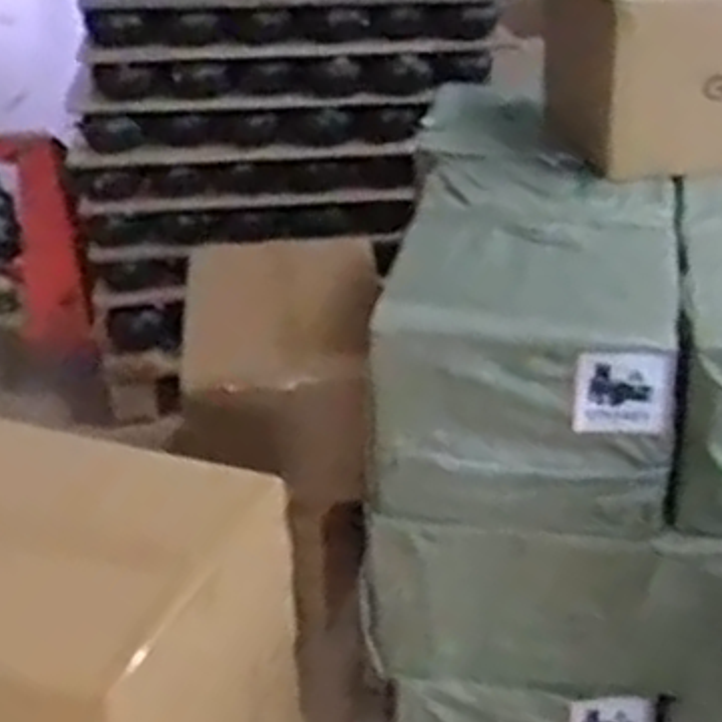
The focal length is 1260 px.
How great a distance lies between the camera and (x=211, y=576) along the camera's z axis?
124.6 cm

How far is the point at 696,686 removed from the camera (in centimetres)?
156.1

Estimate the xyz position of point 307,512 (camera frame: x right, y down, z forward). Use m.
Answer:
(-0.087, 0.257, 2.184)

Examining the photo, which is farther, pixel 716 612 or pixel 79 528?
pixel 716 612

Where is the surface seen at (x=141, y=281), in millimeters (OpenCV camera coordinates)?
(-487, -179, 2911)

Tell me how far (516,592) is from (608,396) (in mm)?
305

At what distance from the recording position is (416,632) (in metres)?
1.61

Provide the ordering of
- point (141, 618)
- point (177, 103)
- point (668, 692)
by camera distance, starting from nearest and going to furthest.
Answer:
point (141, 618)
point (668, 692)
point (177, 103)

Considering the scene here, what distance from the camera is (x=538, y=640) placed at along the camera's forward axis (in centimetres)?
156.7

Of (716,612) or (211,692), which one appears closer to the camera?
(211,692)

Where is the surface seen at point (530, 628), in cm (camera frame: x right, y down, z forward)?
(21.0, 33.2, 155.6)

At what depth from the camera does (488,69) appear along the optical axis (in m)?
2.86

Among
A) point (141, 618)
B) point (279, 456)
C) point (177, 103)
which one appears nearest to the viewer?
point (141, 618)

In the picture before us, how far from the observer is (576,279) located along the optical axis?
57.30 inches

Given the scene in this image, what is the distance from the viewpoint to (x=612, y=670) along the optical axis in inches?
61.43

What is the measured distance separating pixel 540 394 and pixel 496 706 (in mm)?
477

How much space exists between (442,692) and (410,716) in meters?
0.05

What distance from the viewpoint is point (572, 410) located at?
139.2 cm

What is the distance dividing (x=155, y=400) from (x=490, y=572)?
1.42 m

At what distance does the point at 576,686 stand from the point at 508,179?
2.285 ft

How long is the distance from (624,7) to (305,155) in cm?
120.4

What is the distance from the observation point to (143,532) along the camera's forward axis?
127.3 cm
